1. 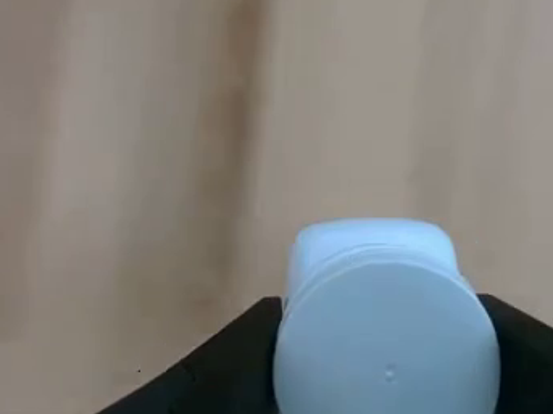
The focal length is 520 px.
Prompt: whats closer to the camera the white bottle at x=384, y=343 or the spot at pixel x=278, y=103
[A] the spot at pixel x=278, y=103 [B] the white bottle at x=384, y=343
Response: B

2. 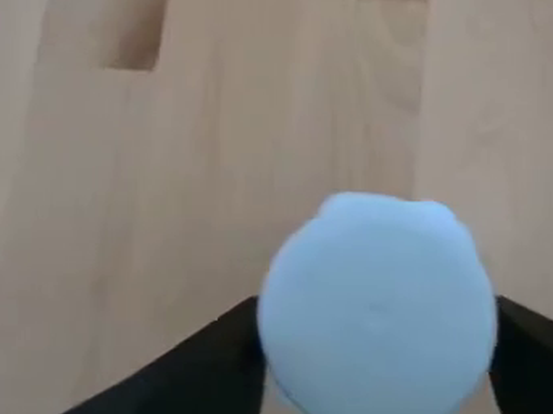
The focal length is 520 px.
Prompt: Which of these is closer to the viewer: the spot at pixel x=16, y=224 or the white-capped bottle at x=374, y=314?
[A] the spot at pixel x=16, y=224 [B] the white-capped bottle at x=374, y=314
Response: B

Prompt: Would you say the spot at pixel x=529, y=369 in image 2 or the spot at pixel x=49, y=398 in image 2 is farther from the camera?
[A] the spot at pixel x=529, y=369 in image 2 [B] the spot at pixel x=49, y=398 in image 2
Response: B

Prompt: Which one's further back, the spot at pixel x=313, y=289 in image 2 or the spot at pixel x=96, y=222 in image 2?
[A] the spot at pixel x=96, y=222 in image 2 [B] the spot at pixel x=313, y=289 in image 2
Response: A

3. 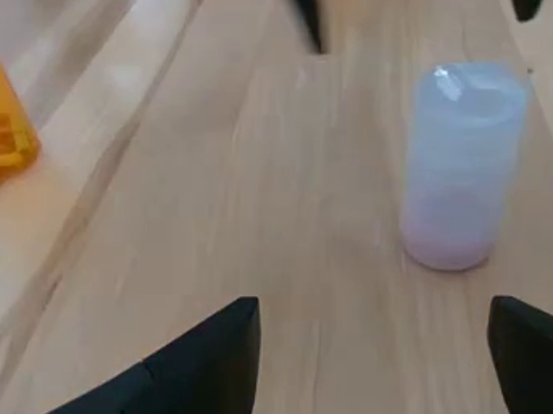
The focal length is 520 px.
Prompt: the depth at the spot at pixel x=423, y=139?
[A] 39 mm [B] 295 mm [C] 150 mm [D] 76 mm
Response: C

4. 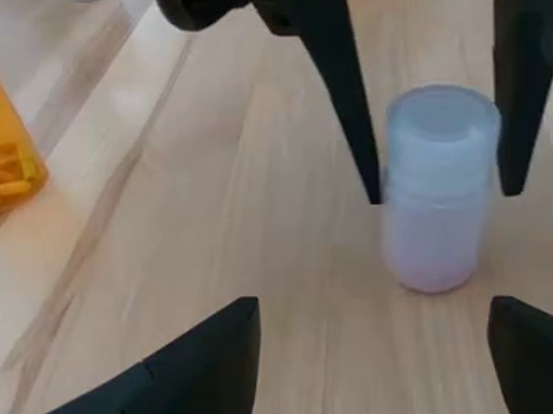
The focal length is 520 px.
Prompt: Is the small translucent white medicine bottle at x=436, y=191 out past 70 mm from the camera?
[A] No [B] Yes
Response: B

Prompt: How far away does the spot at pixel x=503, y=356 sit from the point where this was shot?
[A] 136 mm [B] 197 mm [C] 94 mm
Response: C

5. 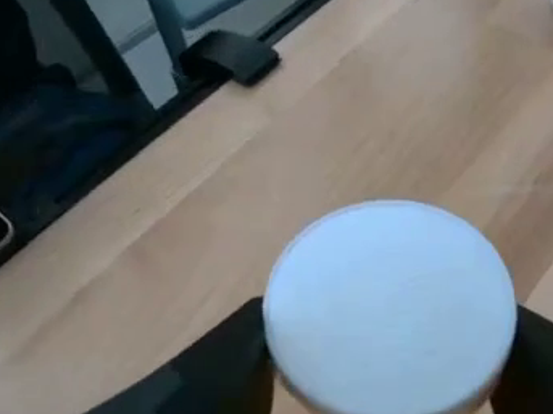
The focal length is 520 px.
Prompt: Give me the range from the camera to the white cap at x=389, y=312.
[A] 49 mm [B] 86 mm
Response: B

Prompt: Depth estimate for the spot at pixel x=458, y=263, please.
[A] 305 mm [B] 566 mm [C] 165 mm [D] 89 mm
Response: D

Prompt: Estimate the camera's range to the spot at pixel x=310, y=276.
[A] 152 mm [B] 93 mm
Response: B

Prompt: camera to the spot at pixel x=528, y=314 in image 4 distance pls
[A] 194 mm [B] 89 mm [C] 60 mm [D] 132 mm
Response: B

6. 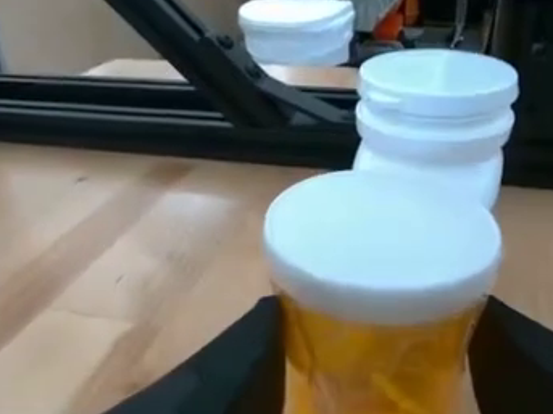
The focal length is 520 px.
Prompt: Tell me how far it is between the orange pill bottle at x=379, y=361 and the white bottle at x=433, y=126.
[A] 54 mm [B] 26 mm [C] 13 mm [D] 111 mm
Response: A

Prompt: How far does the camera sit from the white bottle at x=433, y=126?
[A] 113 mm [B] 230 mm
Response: A

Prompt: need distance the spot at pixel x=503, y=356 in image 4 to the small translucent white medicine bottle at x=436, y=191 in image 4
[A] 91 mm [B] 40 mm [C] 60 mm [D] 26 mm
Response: C

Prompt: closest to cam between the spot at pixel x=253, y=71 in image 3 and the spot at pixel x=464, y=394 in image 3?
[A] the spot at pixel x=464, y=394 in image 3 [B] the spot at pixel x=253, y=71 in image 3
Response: A

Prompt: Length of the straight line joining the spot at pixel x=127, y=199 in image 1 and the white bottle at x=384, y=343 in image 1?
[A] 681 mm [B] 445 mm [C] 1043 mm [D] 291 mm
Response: D

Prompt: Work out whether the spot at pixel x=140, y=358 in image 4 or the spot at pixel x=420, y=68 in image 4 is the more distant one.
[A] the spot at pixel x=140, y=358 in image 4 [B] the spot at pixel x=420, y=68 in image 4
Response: B

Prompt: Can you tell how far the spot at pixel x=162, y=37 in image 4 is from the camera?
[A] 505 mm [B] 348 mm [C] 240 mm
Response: B

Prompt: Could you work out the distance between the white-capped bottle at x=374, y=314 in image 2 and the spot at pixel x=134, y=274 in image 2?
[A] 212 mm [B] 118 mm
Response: B

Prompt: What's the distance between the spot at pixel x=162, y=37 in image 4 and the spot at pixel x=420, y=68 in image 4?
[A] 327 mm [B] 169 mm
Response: B

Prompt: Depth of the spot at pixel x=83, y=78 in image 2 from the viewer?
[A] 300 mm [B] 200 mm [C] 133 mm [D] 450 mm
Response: B

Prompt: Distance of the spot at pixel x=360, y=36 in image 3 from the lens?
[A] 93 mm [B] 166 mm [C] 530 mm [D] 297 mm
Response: D

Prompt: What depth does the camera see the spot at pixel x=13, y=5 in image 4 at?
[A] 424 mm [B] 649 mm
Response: A

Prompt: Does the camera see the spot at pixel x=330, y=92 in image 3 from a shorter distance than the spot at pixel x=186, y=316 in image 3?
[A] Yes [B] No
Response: B

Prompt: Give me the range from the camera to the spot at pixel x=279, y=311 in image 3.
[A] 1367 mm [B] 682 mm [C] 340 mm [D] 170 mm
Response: D

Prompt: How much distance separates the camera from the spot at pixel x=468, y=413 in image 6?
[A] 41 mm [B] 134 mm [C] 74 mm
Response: B

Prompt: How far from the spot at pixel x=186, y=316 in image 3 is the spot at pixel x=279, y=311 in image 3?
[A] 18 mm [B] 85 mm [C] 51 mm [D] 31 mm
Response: D

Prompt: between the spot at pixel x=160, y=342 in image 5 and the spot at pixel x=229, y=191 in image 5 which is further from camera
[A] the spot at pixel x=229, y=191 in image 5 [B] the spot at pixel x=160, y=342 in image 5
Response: A

